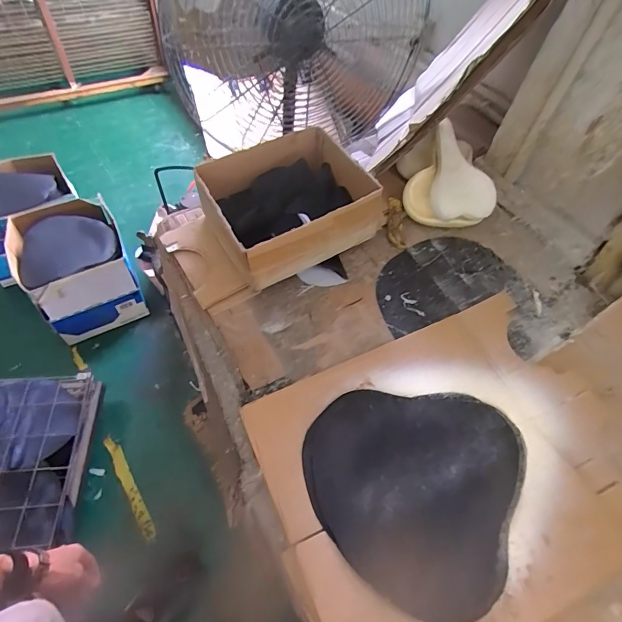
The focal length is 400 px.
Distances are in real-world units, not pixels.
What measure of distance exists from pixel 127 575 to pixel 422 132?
1.449 metres

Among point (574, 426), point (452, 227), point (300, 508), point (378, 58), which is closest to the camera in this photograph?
point (300, 508)

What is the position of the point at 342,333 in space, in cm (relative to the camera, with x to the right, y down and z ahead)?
(6.5, 4.8, 83.5)

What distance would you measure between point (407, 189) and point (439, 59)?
1.513ft

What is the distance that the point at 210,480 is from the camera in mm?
1449

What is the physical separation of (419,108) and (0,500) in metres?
1.620

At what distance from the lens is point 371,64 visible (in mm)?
1134

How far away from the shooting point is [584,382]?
0.766m

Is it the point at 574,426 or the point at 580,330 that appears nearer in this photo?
the point at 574,426

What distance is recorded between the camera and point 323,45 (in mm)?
1032

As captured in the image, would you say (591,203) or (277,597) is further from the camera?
(277,597)

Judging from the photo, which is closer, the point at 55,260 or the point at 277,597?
the point at 277,597

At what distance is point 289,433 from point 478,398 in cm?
35.8

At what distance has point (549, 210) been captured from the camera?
99.0 cm

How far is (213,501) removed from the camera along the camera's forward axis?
55.25 inches

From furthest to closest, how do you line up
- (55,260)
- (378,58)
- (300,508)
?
1. (55,260)
2. (378,58)
3. (300,508)

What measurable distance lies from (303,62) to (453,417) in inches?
36.99

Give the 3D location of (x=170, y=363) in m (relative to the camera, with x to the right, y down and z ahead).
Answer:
(-0.594, 0.220, 1.692)

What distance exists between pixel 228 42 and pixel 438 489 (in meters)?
1.104

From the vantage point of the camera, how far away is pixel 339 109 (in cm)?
124.3

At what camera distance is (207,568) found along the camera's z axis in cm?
124.7

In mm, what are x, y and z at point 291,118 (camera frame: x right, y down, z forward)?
(-58, -568, 1191)

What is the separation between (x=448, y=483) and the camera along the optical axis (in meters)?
0.661
